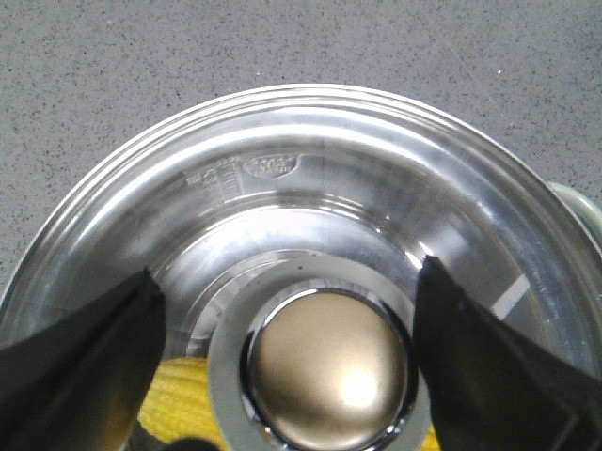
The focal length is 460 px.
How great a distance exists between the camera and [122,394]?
9.5cm

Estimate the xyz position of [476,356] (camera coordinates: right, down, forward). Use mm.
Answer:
(34, 29, 90)

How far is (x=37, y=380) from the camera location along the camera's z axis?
0.221 ft

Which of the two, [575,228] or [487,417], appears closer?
[487,417]

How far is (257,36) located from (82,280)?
265mm

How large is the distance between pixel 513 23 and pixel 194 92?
11.10 inches

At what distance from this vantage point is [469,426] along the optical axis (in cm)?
9.1

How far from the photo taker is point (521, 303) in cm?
19.9

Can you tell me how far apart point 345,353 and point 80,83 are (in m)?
0.34

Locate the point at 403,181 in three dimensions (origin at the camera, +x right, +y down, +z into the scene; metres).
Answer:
(0.049, -0.011, 0.222)

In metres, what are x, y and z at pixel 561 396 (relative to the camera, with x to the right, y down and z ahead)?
(0.038, 0.028, 0.068)

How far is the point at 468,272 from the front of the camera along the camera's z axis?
0.719ft

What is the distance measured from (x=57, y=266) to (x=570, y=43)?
0.43 meters

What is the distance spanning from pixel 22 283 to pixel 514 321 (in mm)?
202

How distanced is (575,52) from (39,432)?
0.46 meters

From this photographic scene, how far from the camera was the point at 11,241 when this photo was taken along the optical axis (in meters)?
0.32

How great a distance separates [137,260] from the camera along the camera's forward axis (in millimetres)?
224

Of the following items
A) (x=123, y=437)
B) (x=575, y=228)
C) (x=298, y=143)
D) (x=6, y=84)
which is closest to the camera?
(x=123, y=437)

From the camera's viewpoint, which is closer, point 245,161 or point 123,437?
point 123,437

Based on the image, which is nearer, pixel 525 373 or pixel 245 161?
pixel 525 373

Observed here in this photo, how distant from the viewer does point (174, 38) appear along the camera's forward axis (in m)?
0.38

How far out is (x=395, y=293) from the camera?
0.483 ft

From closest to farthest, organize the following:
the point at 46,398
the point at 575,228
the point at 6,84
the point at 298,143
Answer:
the point at 46,398
the point at 575,228
the point at 298,143
the point at 6,84
